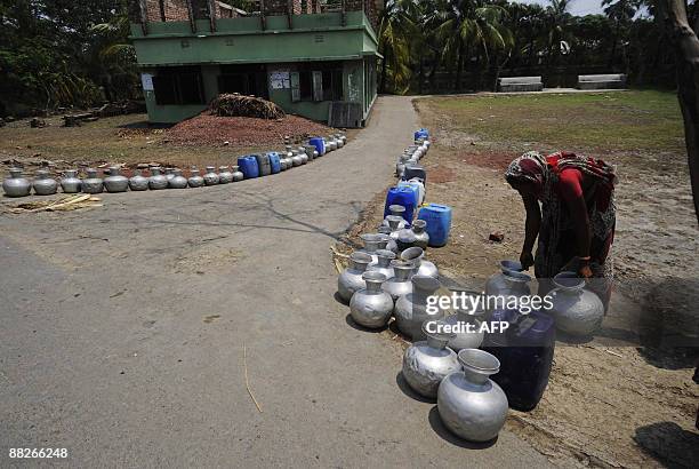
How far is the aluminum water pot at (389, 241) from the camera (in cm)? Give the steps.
Edge pixels: (384, 226), (394, 252)
True span ≈ 39.3 cm
Span in the image = √((394 - 384)² + (252 - 226)²) = 28 px
Focal length ≈ 390 px
Distance from the camera = focal length · true span / span in the image = 390 · 39.3 / 28 = 547.4 cm
